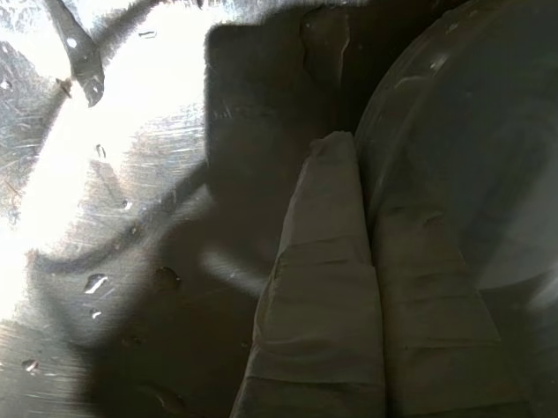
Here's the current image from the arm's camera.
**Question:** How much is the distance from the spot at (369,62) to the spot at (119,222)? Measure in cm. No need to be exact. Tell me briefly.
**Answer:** Looks like 9 cm.

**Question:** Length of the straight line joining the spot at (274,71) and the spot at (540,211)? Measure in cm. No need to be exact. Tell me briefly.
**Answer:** Just about 9 cm.

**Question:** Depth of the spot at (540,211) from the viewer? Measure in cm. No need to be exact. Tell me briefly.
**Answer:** Roughly 17 cm from the viewpoint.

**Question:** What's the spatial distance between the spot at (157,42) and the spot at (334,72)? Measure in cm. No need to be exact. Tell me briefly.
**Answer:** About 5 cm, straight-line.

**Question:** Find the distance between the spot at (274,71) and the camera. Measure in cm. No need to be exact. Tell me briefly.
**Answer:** Estimated at 16 cm.

